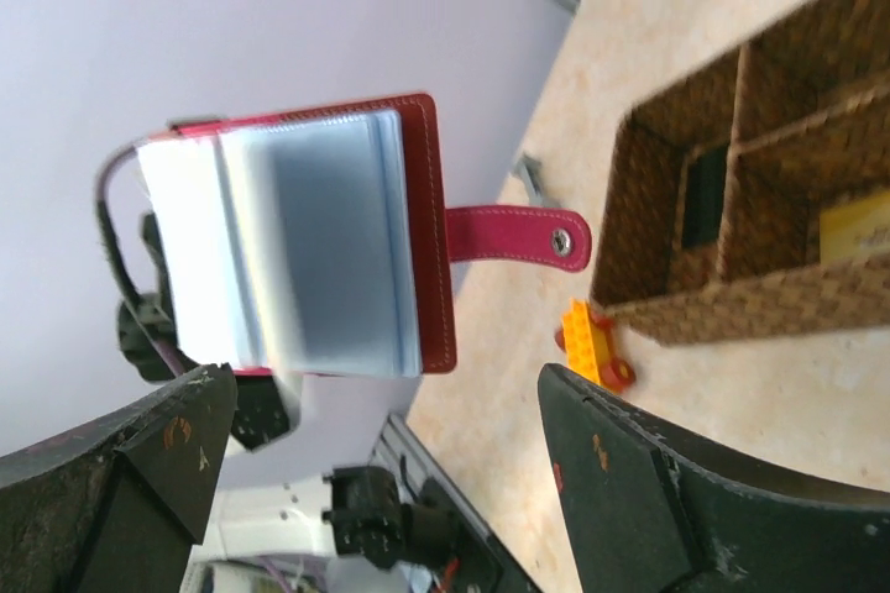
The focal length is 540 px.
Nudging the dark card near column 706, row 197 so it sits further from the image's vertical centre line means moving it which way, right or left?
right
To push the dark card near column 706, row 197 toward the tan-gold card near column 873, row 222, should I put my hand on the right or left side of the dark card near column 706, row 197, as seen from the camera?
left
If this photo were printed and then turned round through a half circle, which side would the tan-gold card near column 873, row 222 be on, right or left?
left
